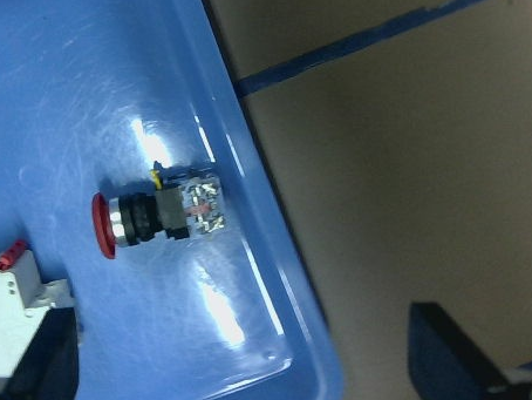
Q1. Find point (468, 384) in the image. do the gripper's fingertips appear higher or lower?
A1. Higher.

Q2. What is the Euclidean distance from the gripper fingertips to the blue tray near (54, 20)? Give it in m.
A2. 0.197 meters.

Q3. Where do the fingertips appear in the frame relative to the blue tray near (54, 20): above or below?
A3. Below.

